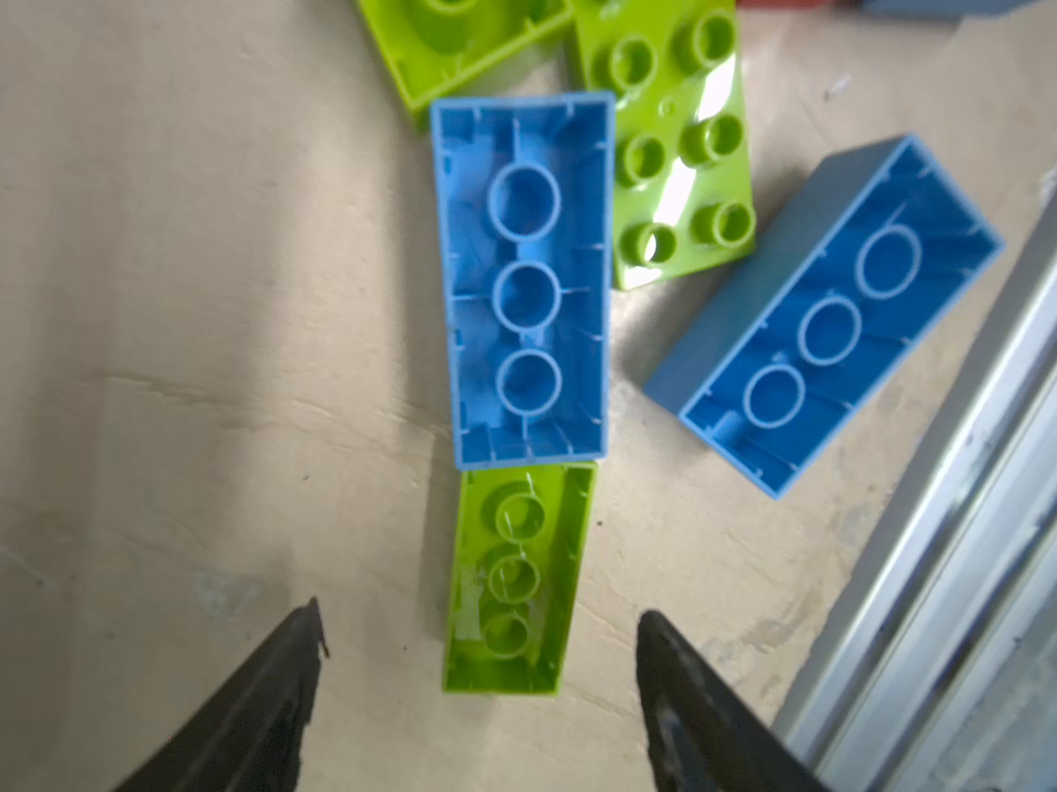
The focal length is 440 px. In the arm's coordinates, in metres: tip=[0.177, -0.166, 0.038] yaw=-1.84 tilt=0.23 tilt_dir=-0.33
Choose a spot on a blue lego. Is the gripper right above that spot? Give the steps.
Blue lego: at (880, 243)
Spot straight below the gripper: (474, 569)
Gap right in the picture: about 0.084 m
Gap up in the picture: about 0.076 m
Picture right, in the arm's axes = (cos(yaw), sin(yaw)) = (cos(-1.84), sin(-1.84)) = (-0.266, -0.964)
Picture up, in the arm's axes = (-sin(yaw), cos(yaw)) = (0.964, -0.266)
Move = gap right * picture right + gap up * picture up = 0.084 * (-0.266, -0.964) + 0.076 * (0.964, -0.266) = (0.051, -0.101) m
Goal = tip + move = (0.177, -0.166) + (0.051, -0.101) = (0.228, -0.267) m
Length of the move = sqrt(0.051^2 + (-0.101)^2) = 0.113 m
Lined up (within 0.02 m)? 0.113 >= 0.02, so no
